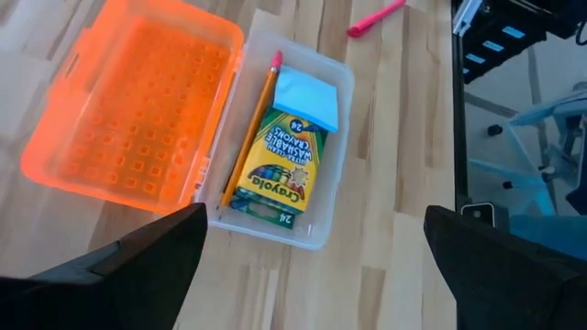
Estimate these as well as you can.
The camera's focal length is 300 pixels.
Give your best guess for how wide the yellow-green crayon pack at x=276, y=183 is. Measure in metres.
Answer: Roughly 0.07 m
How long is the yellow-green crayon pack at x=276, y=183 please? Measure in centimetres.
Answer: Roughly 17 cm
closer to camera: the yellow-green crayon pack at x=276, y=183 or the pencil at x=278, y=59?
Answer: The yellow-green crayon pack
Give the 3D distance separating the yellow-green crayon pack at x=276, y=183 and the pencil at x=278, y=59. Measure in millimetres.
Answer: Roughly 156 mm
